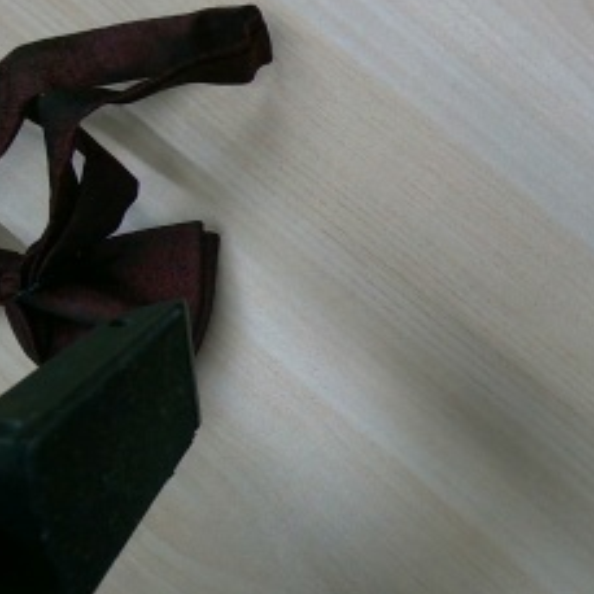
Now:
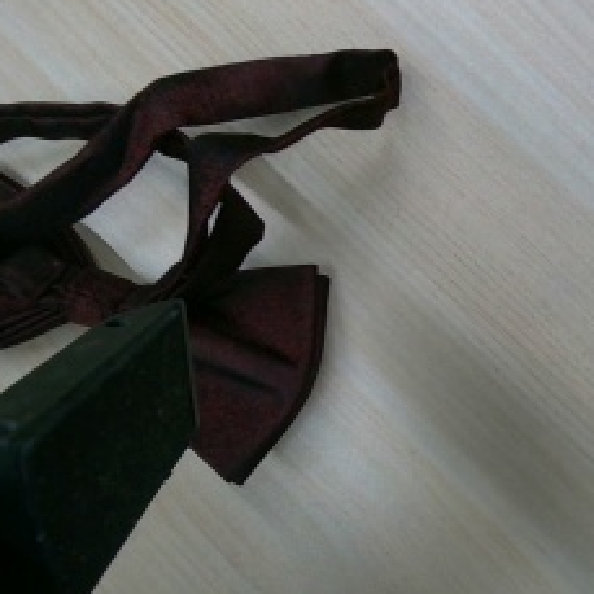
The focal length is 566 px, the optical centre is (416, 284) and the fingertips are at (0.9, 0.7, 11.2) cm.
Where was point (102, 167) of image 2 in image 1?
out of view
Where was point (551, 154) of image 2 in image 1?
[424, 95]
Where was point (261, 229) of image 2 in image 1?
[136, 187]
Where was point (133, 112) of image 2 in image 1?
out of view
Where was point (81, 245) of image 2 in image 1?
out of view
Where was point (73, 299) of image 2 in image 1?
out of view
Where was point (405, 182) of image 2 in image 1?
[286, 136]
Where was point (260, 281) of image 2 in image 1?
[148, 242]
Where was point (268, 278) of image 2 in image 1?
[156, 239]
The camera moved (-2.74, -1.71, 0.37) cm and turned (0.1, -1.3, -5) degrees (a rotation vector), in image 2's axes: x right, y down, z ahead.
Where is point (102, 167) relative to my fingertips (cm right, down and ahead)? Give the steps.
Same point in image 1: out of view, so can't triangulate
Estimated depth ≈ 14.2 cm
Right of the camera = (x − centre x) × depth / focal length = (102 − 416) × 14.2 / 566 = -7.9 cm
Down from the camera = (y − centre y) × depth / focal length = (167 − 284) × 14.2 / 566 = -2.9 cm
Offset = (right, down, depth) − fingertips = (-7.9, -2.9, 14.2) − (0.9, 0.7, 11.2) = (-8.8, -3.6, 3.0) cm
Is that point where the fingertips would close? no
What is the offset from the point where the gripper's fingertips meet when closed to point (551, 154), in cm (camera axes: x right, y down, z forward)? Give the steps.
Same point in image 1: (424, 95)
Lens distortion: small
Corrected for the turn = (424, 95) rotated by (-0.1, 1.3, 5) degrees = (453, 98)
Parallax in x = 453 − 551 = -98 px
Pixels from centre = 453 − 416 = 37 px
Depth = (focal length × move right − pixels from centre × move ahead) / parallax = (566 × (-2.74) − 37 × 0.37) / (-98) = (-1550.84 − 13.69) / (-98) = -1564.53 / (-98) = 16.0 cm
Right of the camera = (x − centre x) × depth / focal length = (551 − 416) × 16.0 / 566 = 3.8 cm
Down from the camera = (y − centre y) × depth / focal length = (154 − 284) × 16.0 / 566 = -3.7 cm
Offset = (right, down, depth) − fingertips = (3.8, -3.7, 16.0) − (0.9, 0.7, 11.2) = (2.9, -4.4, 4.8) cm
Is that point where the fingertips would close? no
